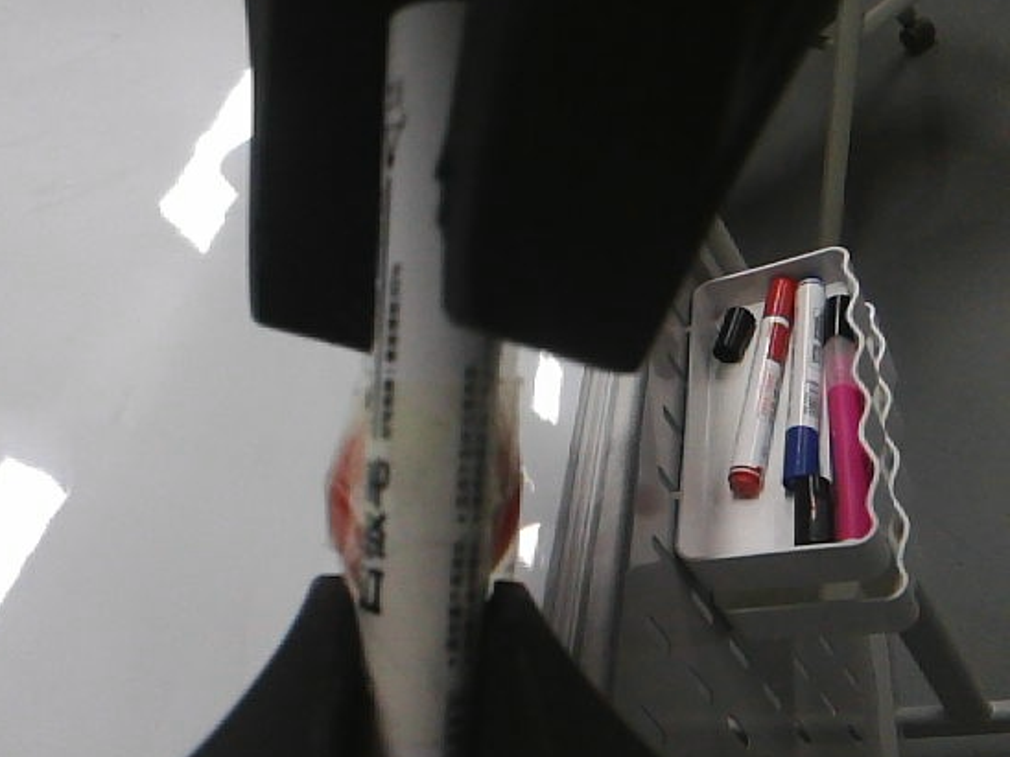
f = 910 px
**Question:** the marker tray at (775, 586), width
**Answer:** A gripper closing on the marker tray at (775, 586) needs an opening of about 102 millimetres.

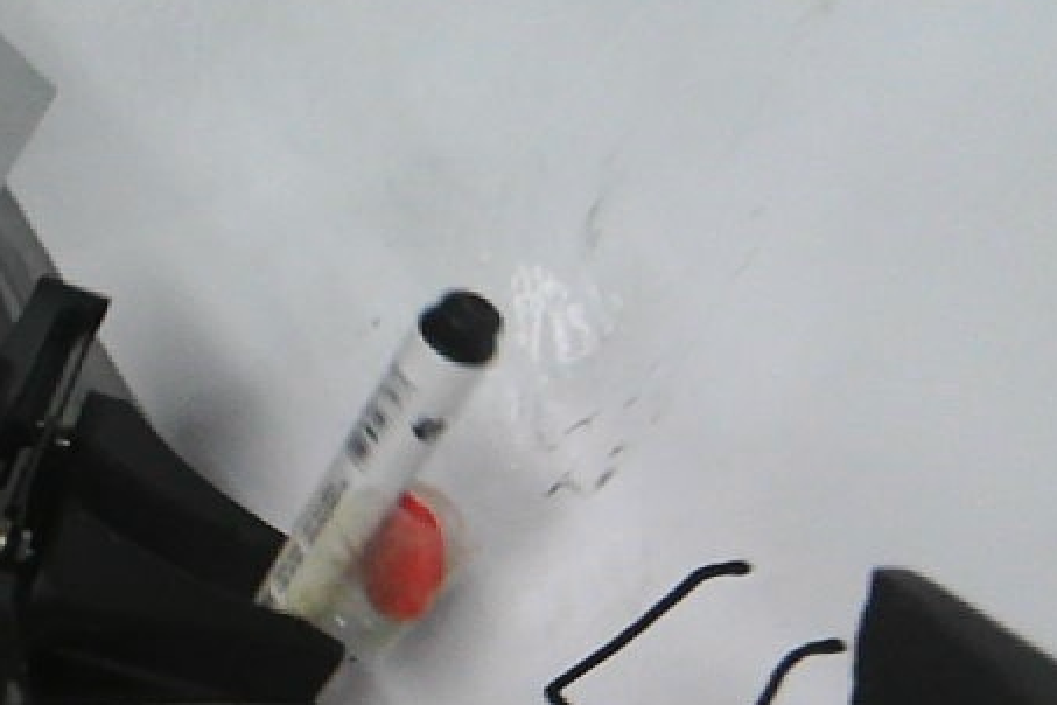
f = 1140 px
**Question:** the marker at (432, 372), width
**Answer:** A gripper closing on the marker at (432, 372) needs an opening of about 15 millimetres.

